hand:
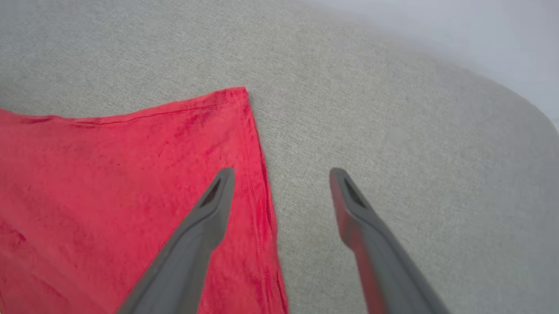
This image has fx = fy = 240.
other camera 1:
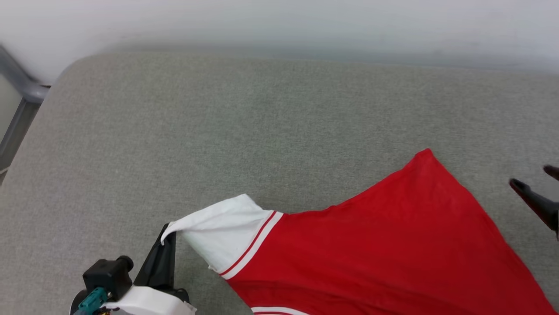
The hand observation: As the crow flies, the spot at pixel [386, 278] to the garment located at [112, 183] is 9.9 inches.
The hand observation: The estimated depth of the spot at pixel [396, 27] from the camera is 18.3 inches.
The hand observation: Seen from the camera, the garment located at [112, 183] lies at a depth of 9.0 inches.
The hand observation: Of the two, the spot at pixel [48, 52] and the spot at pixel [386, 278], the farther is the spot at pixel [48, 52].
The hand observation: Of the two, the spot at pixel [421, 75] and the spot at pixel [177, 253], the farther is the spot at pixel [421, 75].
